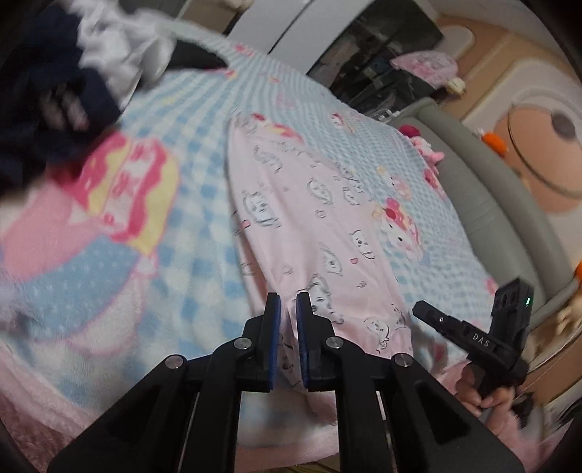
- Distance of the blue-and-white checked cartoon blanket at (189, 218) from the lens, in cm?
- Its depth is about 15.1 centimetres.
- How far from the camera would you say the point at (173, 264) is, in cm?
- Roughly 12.6 centimetres from the viewpoint.
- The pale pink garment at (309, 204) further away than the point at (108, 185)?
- yes
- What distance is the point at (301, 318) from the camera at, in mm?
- It's 101 millimetres away.
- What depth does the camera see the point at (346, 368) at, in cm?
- Around 6.7 centimetres.
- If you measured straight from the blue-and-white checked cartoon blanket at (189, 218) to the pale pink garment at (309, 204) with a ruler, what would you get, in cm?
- It comes to 14.4 centimetres.
